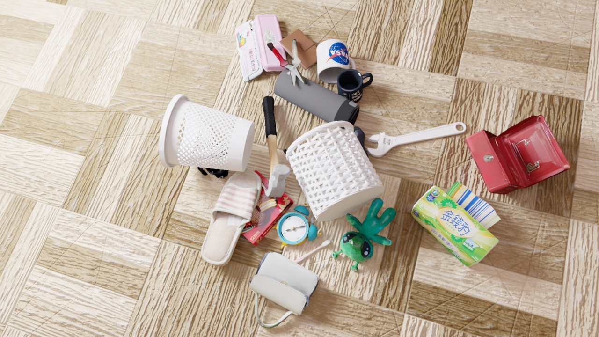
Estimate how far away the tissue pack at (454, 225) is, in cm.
104.2
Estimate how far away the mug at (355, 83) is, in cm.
121.0
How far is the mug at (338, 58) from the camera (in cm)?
124.2
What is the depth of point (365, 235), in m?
1.04
